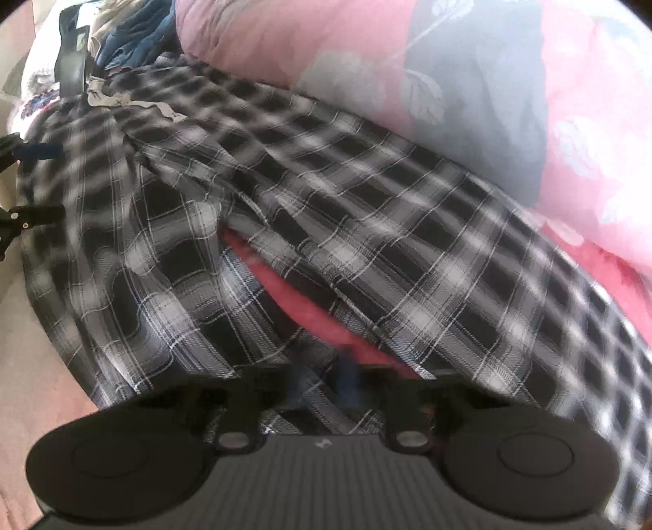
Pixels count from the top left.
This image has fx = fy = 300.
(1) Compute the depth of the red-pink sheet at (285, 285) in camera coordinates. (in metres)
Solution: 0.211 m
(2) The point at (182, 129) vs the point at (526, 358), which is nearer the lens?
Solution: the point at (526, 358)
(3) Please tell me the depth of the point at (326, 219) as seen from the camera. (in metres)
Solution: 0.248 m
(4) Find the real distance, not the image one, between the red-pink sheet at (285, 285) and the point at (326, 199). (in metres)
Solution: 0.099 m
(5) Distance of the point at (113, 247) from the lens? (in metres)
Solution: 0.208 m
